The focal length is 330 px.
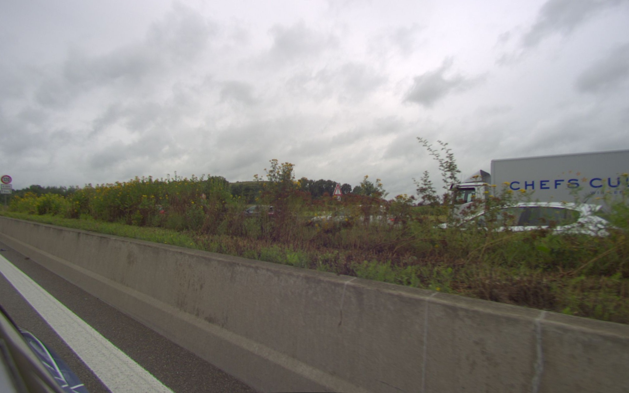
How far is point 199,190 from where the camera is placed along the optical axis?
745 centimetres

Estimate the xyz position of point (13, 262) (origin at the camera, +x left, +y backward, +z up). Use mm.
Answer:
(7598, -8379, -1670)

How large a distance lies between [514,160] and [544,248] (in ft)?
38.4

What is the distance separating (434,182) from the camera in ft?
11.3

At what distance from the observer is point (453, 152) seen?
3.26 metres

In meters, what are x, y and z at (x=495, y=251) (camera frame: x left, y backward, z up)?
(-1.78, -3.13, -0.52)

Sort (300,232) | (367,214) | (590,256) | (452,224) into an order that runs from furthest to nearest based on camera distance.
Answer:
1. (300,232)
2. (367,214)
3. (452,224)
4. (590,256)

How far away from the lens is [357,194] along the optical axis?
4542mm

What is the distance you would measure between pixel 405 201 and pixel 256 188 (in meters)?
2.86

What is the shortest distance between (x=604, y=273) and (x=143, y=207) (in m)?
9.38

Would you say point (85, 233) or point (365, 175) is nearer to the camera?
point (365, 175)

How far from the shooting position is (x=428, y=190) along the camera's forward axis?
11.5 ft

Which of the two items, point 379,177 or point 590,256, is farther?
point 379,177

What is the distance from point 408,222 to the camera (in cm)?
378

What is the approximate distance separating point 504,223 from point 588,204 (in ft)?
2.22

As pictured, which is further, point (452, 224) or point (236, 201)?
point (236, 201)

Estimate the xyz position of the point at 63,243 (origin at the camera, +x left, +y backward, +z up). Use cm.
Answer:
(524, -697, -100)

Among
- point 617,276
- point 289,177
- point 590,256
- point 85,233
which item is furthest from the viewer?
point 85,233

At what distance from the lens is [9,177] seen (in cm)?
2909

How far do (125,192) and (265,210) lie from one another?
6917 millimetres

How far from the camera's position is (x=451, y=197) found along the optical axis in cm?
348

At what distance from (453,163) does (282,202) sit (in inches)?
106

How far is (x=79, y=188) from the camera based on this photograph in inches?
496
